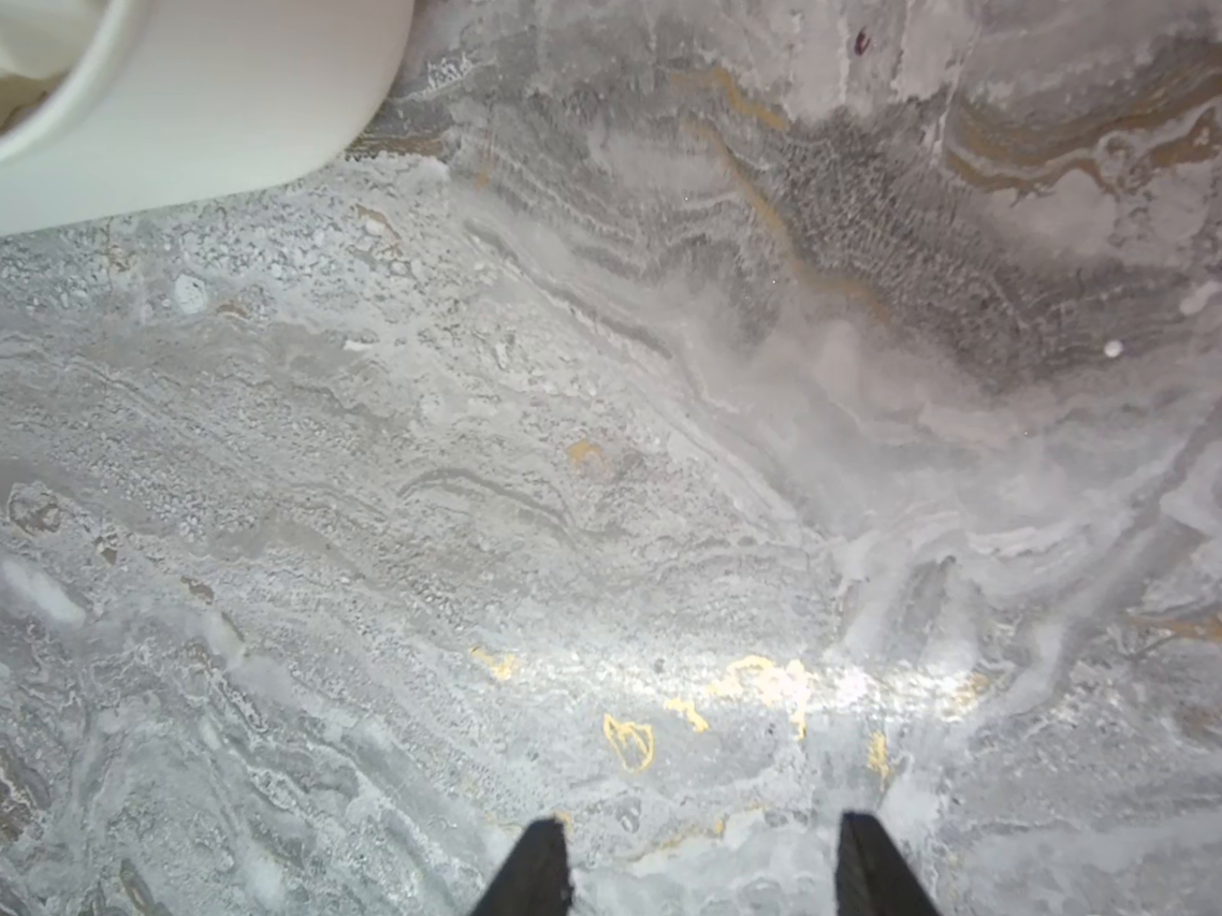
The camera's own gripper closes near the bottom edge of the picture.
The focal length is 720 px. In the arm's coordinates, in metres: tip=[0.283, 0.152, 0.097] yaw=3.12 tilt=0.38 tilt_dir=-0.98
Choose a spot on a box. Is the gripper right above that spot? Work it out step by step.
Box: pixel (239, 39)
Where the gripper would land: (775, 612)
Gap right in the picture: about -0.084 m
Gap up in the picture: about 0.108 m
Picture right, in the arm's axes = (cos(yaw), sin(yaw)) = (cos(3.12), sin(3.12)) = (-1.000, 0.022)
Picture up, in the arm's axes = (-sin(yaw), cos(yaw)) = (-0.022, -1.000)
Move = gap right * picture right + gap up * picture up = -0.084 * (-1.000, 0.022) + 0.108 * (-0.022, -1.000) = (0.082, -0.110) m
Goal = tip + move = (0.283, 0.152) + (0.082, -0.110) = (0.365, 0.042) m
Distance to move = sqrt(0.082^2 + (-0.110)^2) = 0.137 m
Lined up (within 0.02 m)? 0.137 >= 0.02, so no
